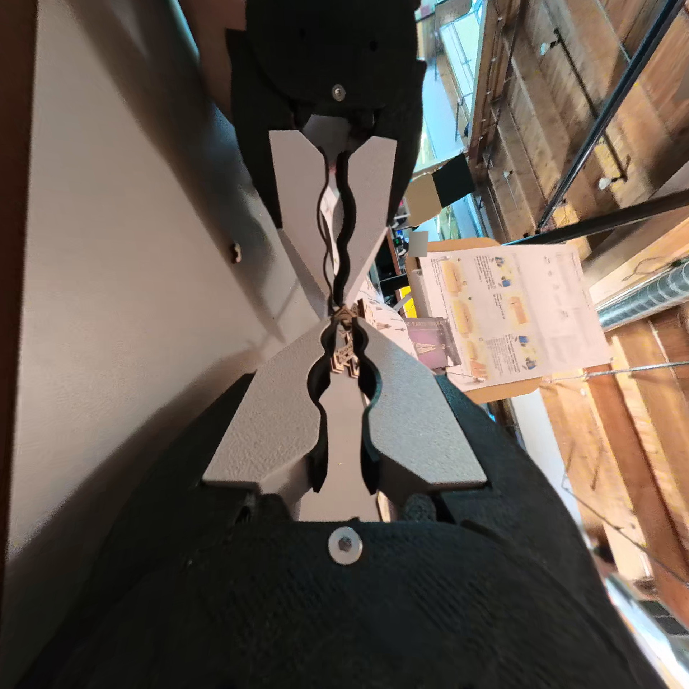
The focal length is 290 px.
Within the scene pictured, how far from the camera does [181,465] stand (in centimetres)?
6.6

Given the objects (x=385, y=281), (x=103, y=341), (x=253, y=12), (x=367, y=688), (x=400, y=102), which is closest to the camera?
(x=367, y=688)

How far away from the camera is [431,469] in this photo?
0.066 meters

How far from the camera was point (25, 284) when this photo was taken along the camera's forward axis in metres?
0.068

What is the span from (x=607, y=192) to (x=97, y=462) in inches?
214.36

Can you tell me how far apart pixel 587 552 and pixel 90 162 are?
161 mm

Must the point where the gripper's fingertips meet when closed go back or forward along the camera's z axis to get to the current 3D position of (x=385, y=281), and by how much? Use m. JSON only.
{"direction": "forward", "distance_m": 0.909}

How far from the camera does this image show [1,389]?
0.200 ft

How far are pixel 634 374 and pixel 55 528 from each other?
509.8 cm

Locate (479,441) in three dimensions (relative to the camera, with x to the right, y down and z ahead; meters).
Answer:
(0.034, 0.024, 0.073)

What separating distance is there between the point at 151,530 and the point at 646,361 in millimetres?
5130

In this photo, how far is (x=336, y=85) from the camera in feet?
0.412

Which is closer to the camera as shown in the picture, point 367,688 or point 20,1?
point 367,688

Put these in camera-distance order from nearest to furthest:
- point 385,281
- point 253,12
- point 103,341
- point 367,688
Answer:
point 367,688, point 103,341, point 253,12, point 385,281

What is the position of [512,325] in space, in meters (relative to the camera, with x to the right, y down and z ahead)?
(0.345, -0.039, 0.593)

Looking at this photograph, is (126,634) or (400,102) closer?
(126,634)

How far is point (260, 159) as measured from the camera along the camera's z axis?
0.132m

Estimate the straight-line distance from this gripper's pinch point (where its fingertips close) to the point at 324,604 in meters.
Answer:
0.122

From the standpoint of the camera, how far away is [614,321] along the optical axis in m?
3.053

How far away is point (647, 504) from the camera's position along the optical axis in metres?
4.243

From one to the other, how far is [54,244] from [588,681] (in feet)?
0.438

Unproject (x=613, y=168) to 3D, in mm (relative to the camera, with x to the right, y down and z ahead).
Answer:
(3285, -2157, 3535)

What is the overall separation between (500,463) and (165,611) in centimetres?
6.8

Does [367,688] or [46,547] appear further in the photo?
[46,547]

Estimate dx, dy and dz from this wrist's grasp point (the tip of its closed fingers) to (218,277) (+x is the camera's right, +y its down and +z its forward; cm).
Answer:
(-6.0, -1.7, -1.5)

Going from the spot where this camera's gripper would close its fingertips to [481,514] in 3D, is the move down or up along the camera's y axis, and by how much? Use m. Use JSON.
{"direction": "down", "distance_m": 0.048}

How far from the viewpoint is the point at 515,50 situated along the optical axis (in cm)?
466.5
